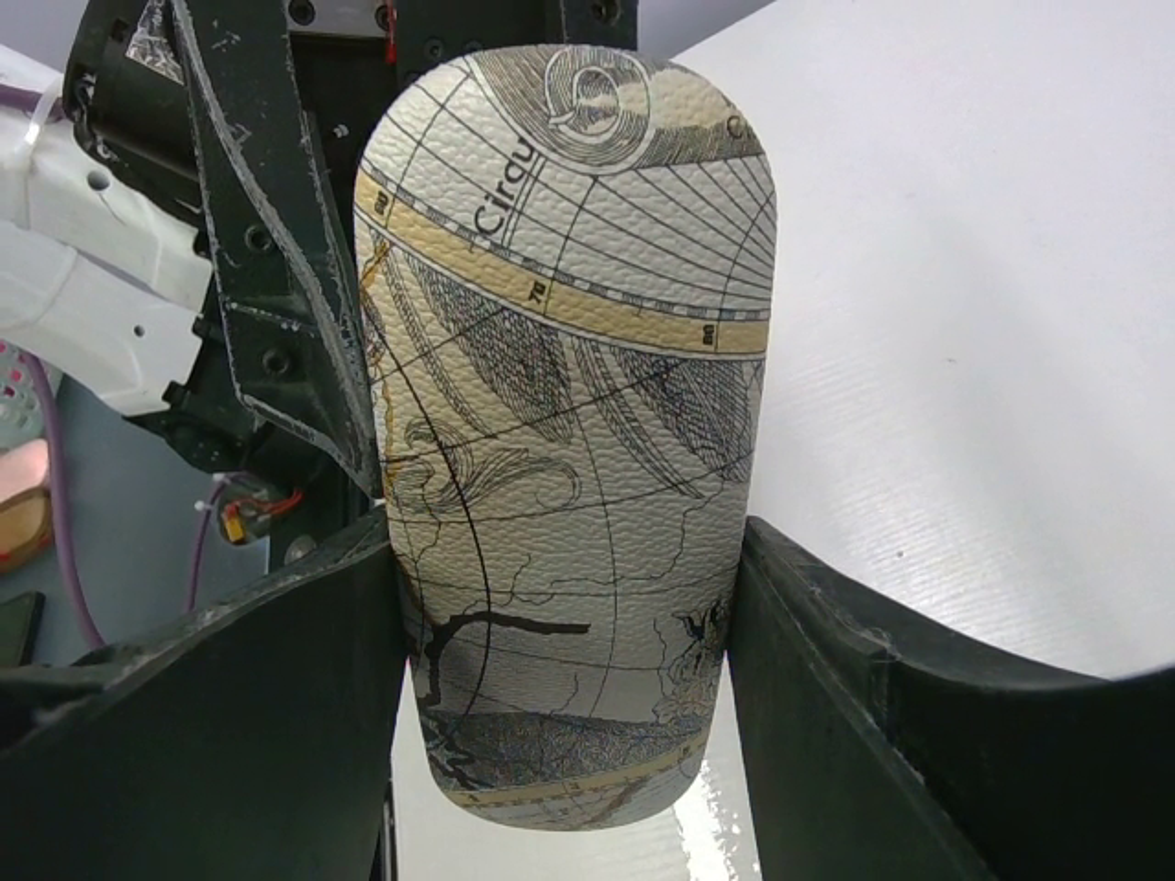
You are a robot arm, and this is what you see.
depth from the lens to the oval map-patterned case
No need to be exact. 4 in.
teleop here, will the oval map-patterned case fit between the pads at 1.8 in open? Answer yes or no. No.
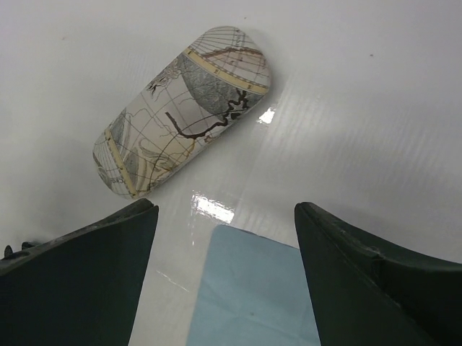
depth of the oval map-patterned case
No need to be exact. 7 in.
